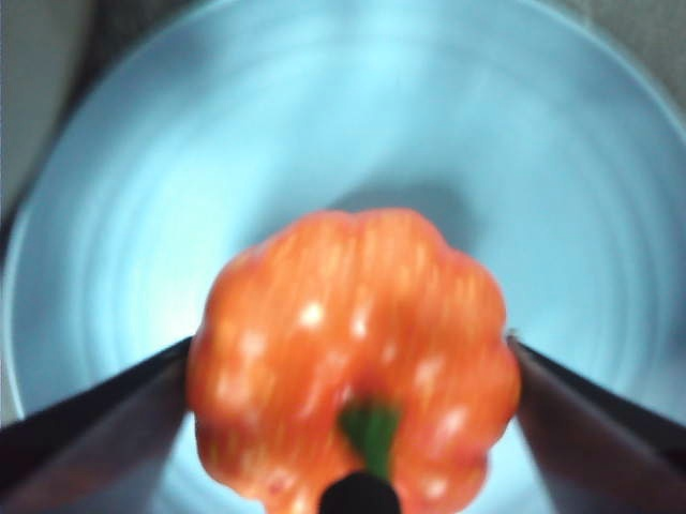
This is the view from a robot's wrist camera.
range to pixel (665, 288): 15 cm
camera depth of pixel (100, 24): 14 cm
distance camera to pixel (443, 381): 10 cm
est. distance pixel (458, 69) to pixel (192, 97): 8 cm
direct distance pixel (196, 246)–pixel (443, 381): 9 cm
